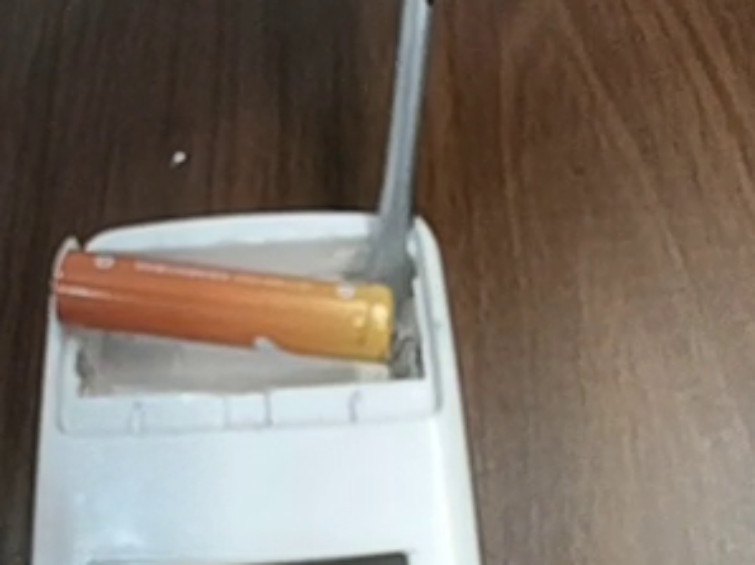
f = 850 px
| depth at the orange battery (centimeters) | 10.7 |
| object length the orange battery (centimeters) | 4.3 |
